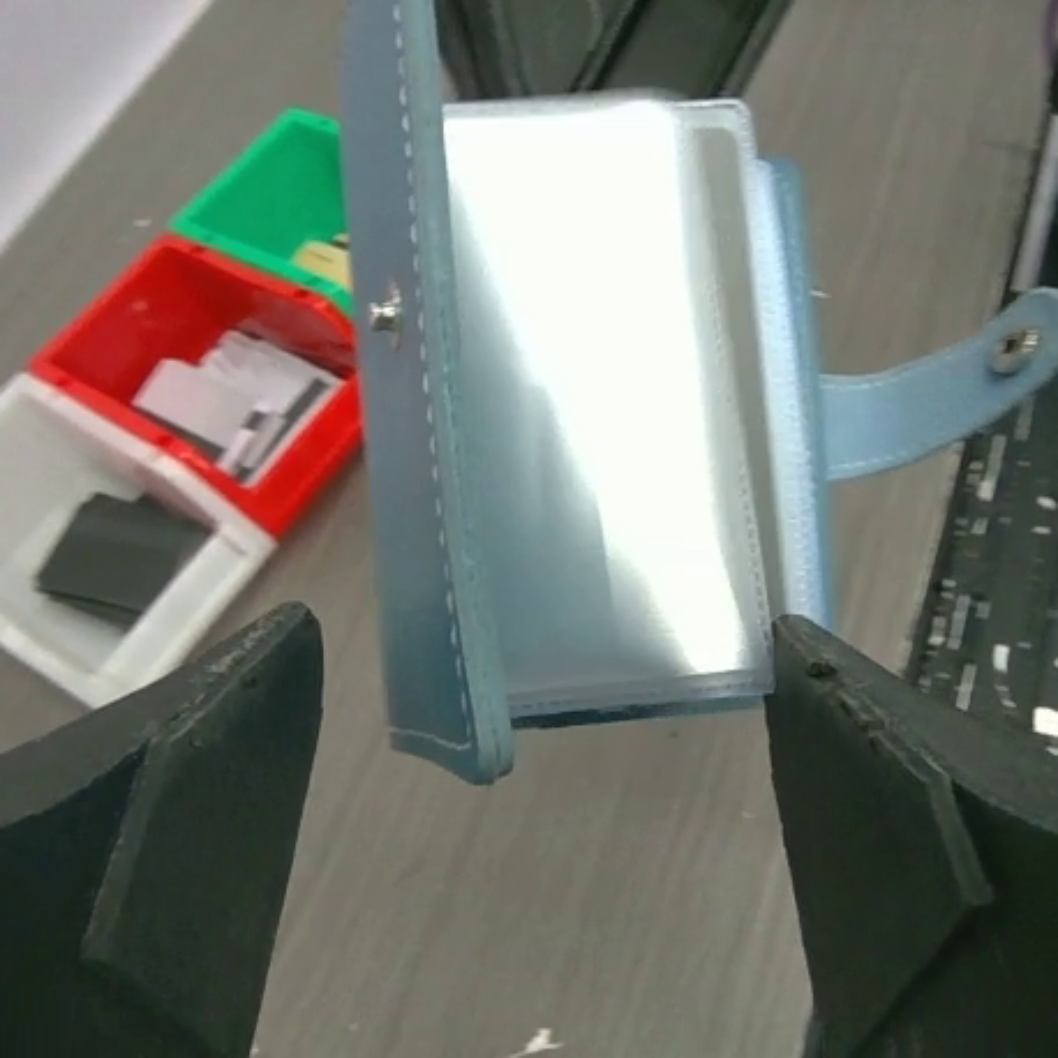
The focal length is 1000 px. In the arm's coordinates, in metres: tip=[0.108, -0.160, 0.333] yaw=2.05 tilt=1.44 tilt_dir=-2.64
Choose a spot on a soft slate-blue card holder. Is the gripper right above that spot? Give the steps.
Soft slate-blue card holder: at (613, 428)
Going straight down, the gripper lands at: (537, 629)
Gap right in the image ≈ 0.014 m
Gap up in the image ≈ 0.025 m
Image right, in the arm's axes = (cos(yaw), sin(yaw)) = (cos(2.05), sin(2.05)) = (-0.461, 0.887)
Image up, in the arm's axes = (-sin(yaw), cos(yaw)) = (-0.887, -0.461)
Move = gap right * image right + gap up * image up = 0.014 * (-0.461, 0.887) + 0.025 * (-0.887, -0.461) = (-0.029, 0.001) m
Goal = tip + move = (0.108, -0.160) + (-0.029, 0.001) = (0.079, -0.159) m
Distance to move = sqrt((-0.029)^2 + 0.001^2) = 0.029 m
Lined up (within 0.02 m)? 0.029 >= 0.02, so no
